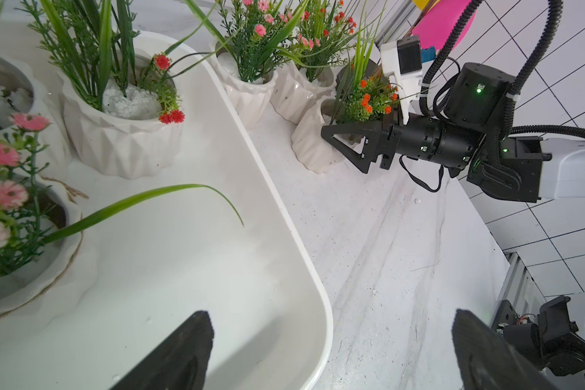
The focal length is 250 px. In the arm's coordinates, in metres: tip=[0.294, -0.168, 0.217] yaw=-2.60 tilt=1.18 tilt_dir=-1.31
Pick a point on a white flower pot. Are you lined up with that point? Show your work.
White flower pot: at (296, 94)
Where the gripper would land if lowered vertically: (206, 350)
Error right in the image ≈ 0.038 m
Error up in the image ≈ 0.302 m
Image right, in the arm's axes = (cos(yaw), sin(yaw)) = (cos(-2.60), sin(-2.60)) = (-0.857, -0.516)
Image up, in the arm's axes = (-sin(yaw), cos(yaw)) = (0.516, -0.857)
Move = error right × image right + error up × image up = 0.038 × (-0.857, -0.516) + 0.302 × (0.516, -0.857) = (0.123, -0.278) m
New position = tip + move = (0.294, -0.168) + (0.123, -0.278) = (0.417, -0.446) m
Distance to move = √(0.123² + (-0.278)²) = 0.304 m
Lined up (within 0.02 m)? 0.304 ≥ 0.02, so no
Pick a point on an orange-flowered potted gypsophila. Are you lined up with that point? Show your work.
Orange-flowered potted gypsophila: at (118, 71)
Where the gripper would land if lowered vertically: (206, 350)
Error right in the image ≈ -0.134 m
Error up in the image ≈ 0.174 m
Image right, in the arm's axes = (cos(yaw), sin(yaw)) = (cos(-2.60), sin(-2.60)) = (-0.857, -0.516)
Image up, in the arm's axes = (-sin(yaw), cos(yaw)) = (0.516, -0.857)
Move = error right × image right + error up × image up = -0.134 × (-0.857, -0.516) + 0.174 × (0.516, -0.857) = (0.205, -0.080) m
New position = tip + move = (0.294, -0.168) + (0.205, -0.080) = (0.499, -0.248) m
Distance to move = √(0.205² + (-0.080)²) = 0.220 m
Lined up (within 0.02 m)? 0.220 ≥ 0.02, so no
